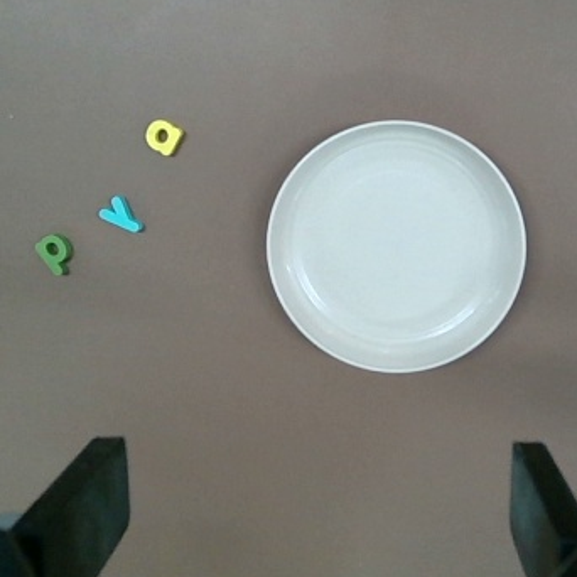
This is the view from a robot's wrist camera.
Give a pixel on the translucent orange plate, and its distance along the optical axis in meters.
I don't see any translucent orange plate in this image.
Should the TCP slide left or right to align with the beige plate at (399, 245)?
Right.
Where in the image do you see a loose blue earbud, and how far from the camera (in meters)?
I don't see any loose blue earbud in this image.
